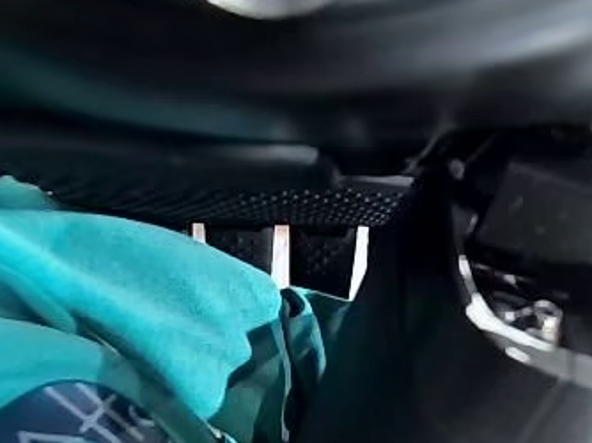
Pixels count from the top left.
Do you think the surface at (x=112, y=202) or the surface at (x=405, y=124) is closer to the camera?

The surface at (x=405, y=124).

Can you tell if the surface at (x=289, y=213) is closer to the camera than the surface at (x=213, y=96)? Reply YES or NO.

NO.

What's the distance between the surface at (x=213, y=96) and the surface at (x=34, y=179)?

30 millimetres.

How far does the camera sit from the surface at (x=545, y=295)?

65 millimetres.

Can you estimate how far the surface at (x=303, y=85) is from the surface at (x=545, y=295)?

39 millimetres.

Could you work out the distance between the surface at (x=405, y=124) and the surface at (x=289, y=213)?

27 millimetres.

Find the depth of the surface at (x=303, y=85).

52 millimetres.

